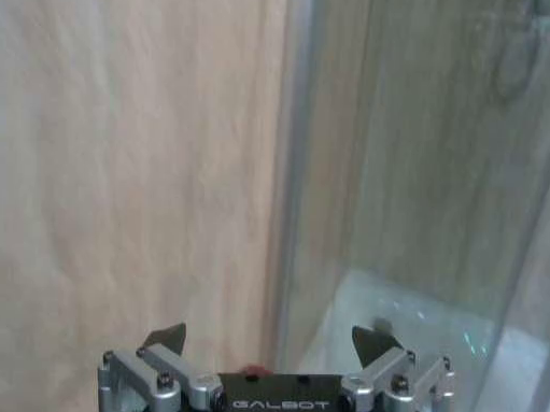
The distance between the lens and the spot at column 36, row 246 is 12 inches.
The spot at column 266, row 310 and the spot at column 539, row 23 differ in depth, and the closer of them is the spot at column 539, row 23.
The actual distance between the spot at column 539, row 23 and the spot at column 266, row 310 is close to 22 inches.
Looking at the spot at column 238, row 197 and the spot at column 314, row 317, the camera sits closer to the spot at column 238, row 197.
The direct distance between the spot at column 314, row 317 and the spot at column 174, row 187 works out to 16 inches.
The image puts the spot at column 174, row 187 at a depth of 17 inches.
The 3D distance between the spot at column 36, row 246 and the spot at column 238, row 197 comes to 12 inches.
